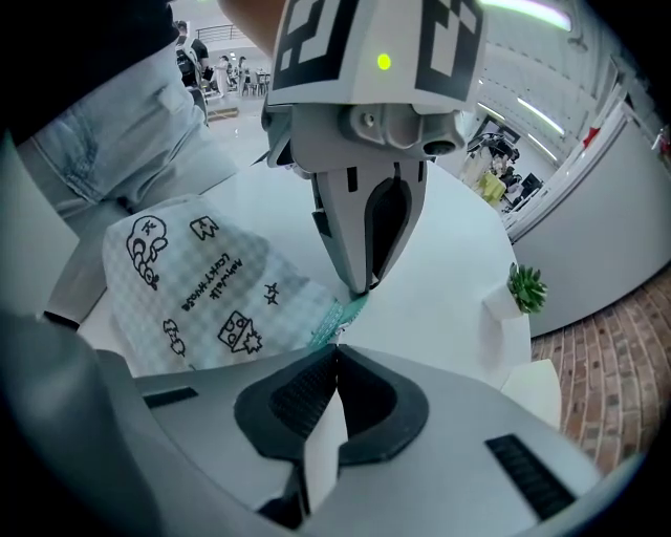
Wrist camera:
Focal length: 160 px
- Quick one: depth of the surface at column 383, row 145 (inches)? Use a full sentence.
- The camera depth at the surface at column 383, row 145 is 3.1 inches.
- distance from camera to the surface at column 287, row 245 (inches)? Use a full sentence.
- The camera sees the surface at column 287, row 245 at a depth of 6.3 inches.
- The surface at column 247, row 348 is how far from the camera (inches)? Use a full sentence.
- The camera depth at the surface at column 247, row 348 is 3.4 inches.
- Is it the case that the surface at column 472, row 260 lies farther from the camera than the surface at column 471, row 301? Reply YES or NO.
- YES
